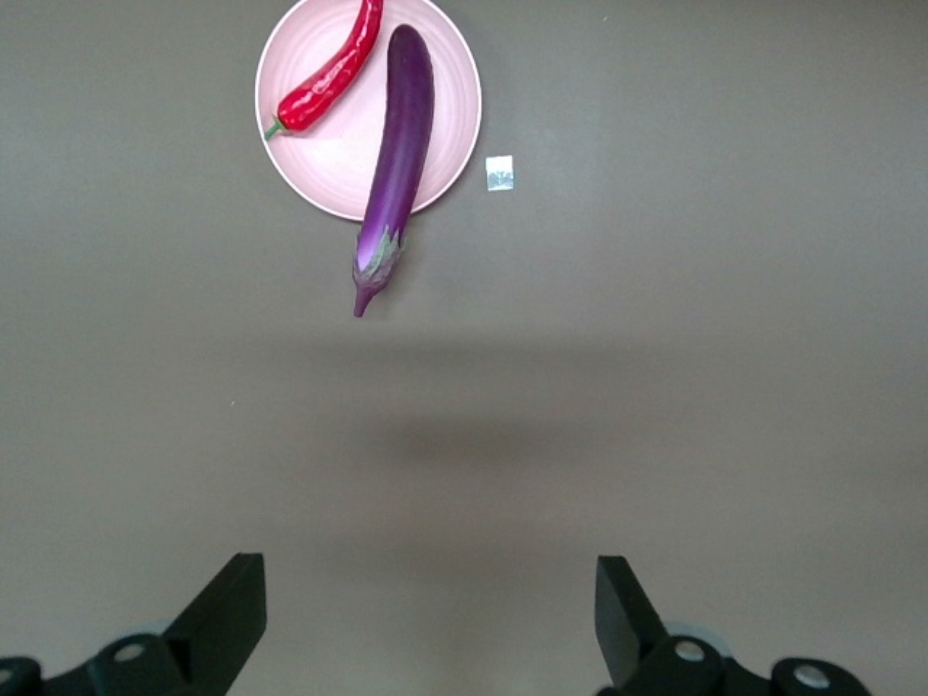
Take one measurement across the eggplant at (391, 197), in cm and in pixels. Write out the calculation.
Actual size ≈ 22.0 cm
Endpoints: (376, 293), (418, 32)
Size in the image = √((418 - 376)² + (293 - 32)²) = 264 px
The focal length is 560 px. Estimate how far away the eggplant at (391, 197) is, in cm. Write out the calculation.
Depth = focal length · actual size / size in the image = 560 · 22.0 / 264 = 46.7 cm
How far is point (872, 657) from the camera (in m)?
0.60
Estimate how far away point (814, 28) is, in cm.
48.5
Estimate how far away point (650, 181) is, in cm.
51.5
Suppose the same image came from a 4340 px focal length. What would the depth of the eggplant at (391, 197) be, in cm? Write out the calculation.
Depth = focal length · actual size / size in the image = 4340 · 22.0 / 264 = 361.7 cm
